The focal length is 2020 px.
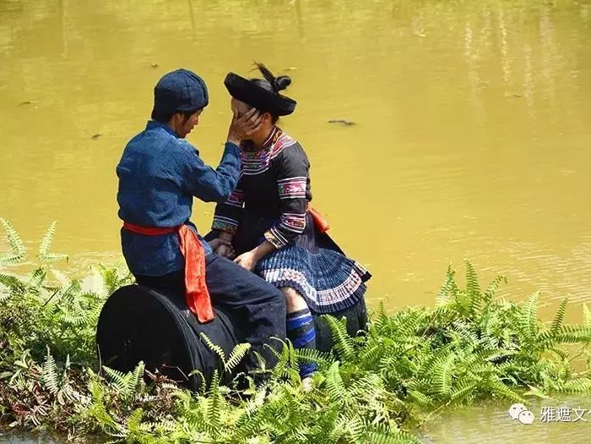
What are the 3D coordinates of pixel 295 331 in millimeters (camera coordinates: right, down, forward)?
(-2, 457, 8469)

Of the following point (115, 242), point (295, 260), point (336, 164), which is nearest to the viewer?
point (295, 260)

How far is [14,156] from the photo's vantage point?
16.2 meters

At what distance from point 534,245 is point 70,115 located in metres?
7.33

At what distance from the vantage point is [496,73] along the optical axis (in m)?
18.8

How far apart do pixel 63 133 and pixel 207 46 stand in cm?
561

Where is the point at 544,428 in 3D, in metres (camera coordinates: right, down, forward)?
(0.97, 0.80, 7.83)

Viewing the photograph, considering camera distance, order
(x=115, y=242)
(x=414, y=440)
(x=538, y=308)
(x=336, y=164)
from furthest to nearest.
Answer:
(x=336, y=164), (x=115, y=242), (x=538, y=308), (x=414, y=440)

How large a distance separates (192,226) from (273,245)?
45cm

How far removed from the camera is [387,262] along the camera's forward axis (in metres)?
11.5

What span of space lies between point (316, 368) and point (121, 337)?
83cm

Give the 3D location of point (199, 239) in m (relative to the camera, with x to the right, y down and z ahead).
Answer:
(-0.39, 0.07, 8.19)

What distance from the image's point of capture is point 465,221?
1257 centimetres

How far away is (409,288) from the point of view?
10.8m

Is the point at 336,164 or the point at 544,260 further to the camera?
the point at 336,164

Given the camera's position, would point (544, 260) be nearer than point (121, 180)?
No

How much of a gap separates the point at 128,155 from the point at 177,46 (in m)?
14.9

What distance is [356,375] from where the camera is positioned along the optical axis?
27.4 ft

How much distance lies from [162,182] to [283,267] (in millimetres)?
916

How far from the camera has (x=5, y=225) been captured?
9.86 m

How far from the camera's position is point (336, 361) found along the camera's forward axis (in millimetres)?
8110

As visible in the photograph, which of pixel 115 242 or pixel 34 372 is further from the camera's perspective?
pixel 115 242

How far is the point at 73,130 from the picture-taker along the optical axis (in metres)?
17.3
